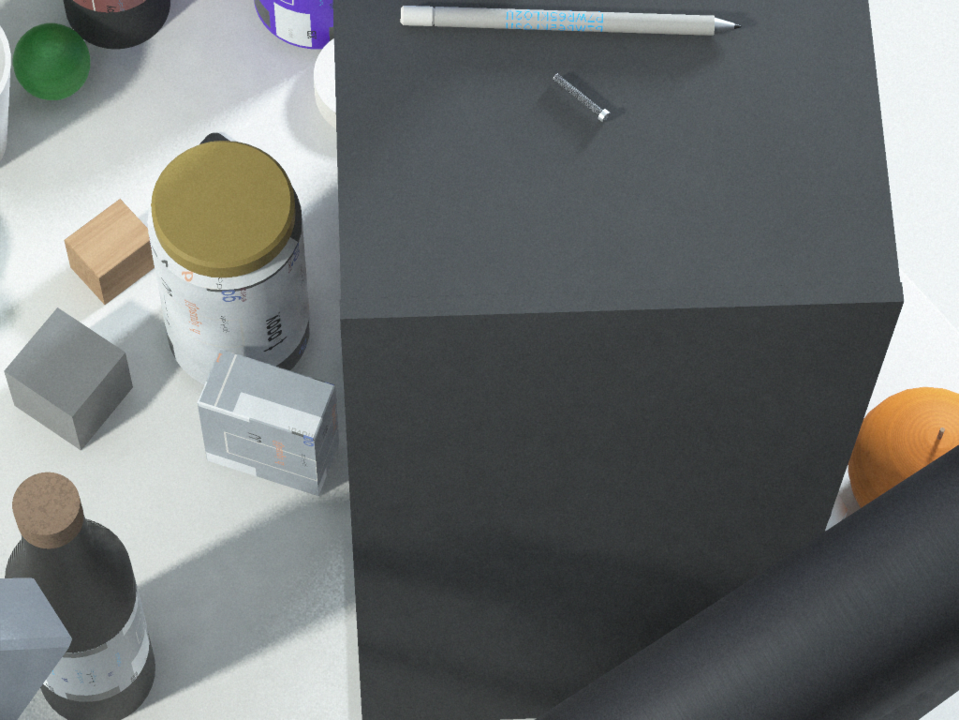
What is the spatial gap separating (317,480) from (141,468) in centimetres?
9.8

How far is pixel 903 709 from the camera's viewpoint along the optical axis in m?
1.136

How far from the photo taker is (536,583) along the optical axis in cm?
133.8

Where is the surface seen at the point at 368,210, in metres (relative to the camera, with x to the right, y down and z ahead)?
(-0.041, -0.055, 1.095)

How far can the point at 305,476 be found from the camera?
5.080 feet

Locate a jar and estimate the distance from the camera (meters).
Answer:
(229, 258), 1.458 meters

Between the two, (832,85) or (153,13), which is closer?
(832,85)

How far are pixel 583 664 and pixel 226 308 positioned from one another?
0.831ft

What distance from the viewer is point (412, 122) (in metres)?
1.111

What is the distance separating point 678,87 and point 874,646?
25.5 centimetres

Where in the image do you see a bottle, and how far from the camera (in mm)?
(83,602), 1375 mm

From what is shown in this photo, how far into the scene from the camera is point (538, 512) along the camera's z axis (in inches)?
49.55

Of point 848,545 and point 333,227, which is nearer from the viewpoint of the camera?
point 848,545

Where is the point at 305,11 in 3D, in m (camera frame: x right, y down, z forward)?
(-0.096, -0.192, 1.638)

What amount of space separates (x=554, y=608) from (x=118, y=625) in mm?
210

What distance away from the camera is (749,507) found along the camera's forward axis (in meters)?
1.264

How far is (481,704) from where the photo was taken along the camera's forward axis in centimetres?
149.6

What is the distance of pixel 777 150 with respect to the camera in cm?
110.9
